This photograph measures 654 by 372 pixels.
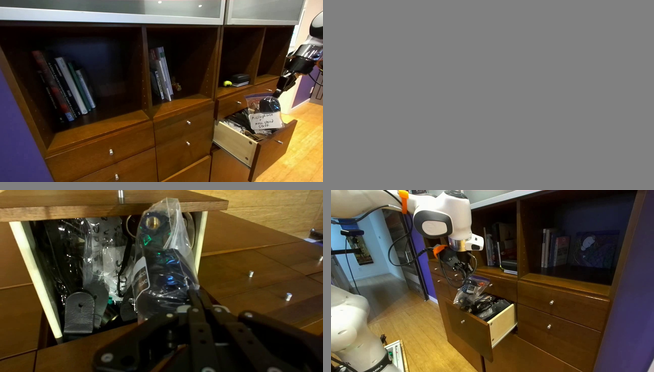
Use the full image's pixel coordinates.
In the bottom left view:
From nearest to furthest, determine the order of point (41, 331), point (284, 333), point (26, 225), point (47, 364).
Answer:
point (284, 333) → point (26, 225) → point (47, 364) → point (41, 331)

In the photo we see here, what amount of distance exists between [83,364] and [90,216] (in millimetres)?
228

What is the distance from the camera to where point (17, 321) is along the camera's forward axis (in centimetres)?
37.2

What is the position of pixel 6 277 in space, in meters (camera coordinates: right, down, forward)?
(-0.421, -0.012, 0.499)

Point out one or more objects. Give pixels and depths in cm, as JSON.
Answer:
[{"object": "bag", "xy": [163, 273], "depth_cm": 17.2}]

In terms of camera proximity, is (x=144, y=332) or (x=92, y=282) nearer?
(x=144, y=332)

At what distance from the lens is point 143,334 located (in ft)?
0.331

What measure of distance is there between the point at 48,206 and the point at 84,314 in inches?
7.96

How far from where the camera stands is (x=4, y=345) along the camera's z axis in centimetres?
32.4

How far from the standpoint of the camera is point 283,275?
0.576m

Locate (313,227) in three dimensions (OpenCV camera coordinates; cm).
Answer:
(171.3, -63.2, 211.2)

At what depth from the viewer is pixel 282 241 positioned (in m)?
0.829

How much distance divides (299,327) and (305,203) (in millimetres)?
2079

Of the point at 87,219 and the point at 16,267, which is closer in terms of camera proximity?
the point at 87,219

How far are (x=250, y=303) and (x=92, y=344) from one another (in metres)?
0.365

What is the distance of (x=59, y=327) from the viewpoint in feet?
1.130

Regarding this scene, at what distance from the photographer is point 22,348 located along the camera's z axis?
32.0cm

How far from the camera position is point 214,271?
57.5 cm
